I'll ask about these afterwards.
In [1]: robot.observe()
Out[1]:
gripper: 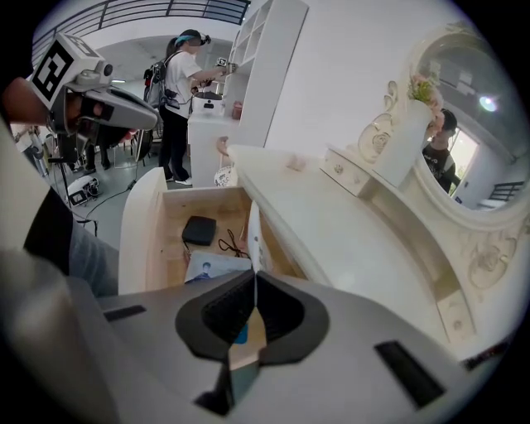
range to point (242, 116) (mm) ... 763
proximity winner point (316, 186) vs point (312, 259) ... point (312, 259)
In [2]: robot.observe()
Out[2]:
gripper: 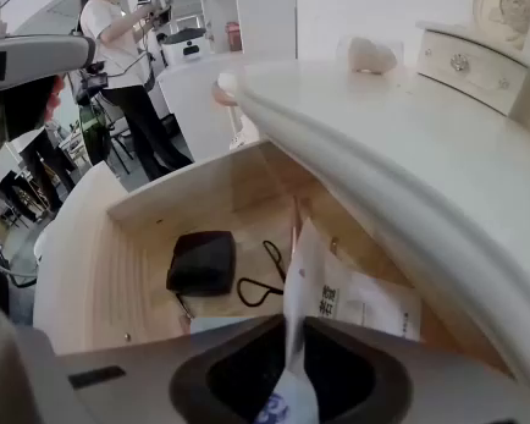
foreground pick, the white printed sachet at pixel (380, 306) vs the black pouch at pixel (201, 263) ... white printed sachet
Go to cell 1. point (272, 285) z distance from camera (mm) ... 83
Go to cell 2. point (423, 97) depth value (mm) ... 108
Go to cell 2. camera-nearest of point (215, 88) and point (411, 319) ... point (411, 319)
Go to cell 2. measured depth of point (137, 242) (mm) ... 202
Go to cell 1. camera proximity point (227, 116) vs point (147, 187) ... point (147, 187)
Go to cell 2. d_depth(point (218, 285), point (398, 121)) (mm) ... 89
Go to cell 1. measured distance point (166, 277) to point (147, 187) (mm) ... 174
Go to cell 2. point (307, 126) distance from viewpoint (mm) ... 86
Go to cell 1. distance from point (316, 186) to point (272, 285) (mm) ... 272
